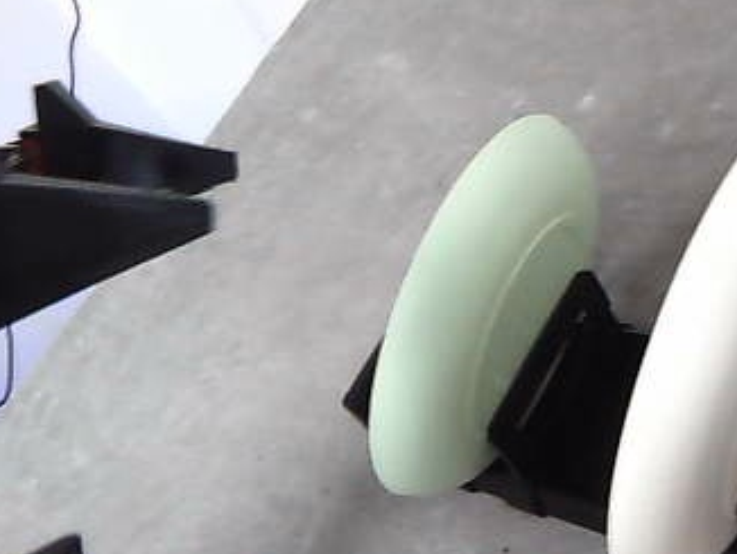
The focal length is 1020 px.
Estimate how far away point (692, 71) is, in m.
0.68
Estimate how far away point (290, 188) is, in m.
0.85
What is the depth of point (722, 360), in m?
0.33
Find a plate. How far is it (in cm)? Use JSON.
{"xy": [507, 240], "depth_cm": 43.8}
